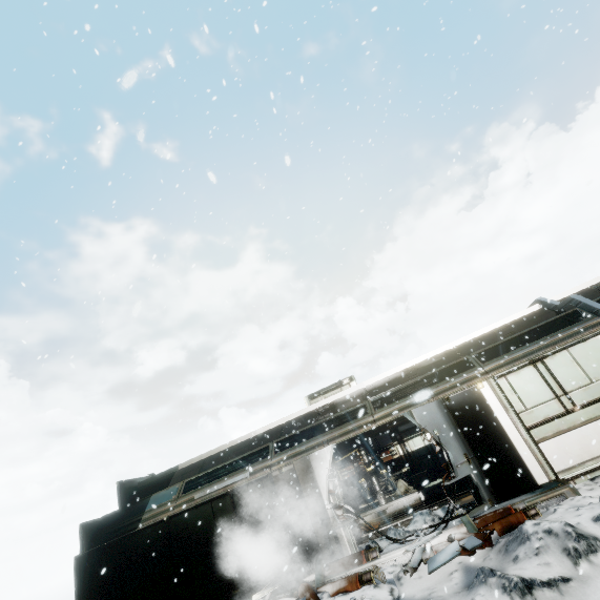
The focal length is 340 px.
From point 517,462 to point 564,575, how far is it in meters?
4.06

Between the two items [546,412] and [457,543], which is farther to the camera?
[546,412]

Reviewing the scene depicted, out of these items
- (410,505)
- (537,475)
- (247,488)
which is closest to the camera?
(537,475)

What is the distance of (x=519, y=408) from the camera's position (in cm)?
894

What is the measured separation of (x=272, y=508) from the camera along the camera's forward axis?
9.92m

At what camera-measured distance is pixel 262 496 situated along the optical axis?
10.1m

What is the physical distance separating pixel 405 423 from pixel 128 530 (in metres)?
12.6

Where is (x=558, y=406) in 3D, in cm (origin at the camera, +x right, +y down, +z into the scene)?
(674, 278, 870)

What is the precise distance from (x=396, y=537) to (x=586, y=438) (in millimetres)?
5410

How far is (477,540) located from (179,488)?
9.54 meters

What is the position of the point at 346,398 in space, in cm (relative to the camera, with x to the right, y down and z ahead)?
(180, 382, 1297)

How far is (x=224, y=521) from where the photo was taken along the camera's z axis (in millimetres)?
10183

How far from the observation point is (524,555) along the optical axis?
5.60 metres

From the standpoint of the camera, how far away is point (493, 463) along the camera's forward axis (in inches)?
347

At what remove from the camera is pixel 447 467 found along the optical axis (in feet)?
28.5

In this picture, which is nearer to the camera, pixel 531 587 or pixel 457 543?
pixel 531 587

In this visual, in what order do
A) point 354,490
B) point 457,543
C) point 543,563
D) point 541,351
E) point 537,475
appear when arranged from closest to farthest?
1. point 543,563
2. point 457,543
3. point 537,475
4. point 541,351
5. point 354,490

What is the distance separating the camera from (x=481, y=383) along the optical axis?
9.54 m

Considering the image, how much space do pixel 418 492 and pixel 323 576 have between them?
7740mm

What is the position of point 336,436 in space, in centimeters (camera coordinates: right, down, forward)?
(116, 426, 1049)

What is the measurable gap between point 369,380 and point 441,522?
564 centimetres

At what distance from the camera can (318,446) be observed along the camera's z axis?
10.5 meters

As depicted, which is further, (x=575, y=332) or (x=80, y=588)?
(x=80, y=588)
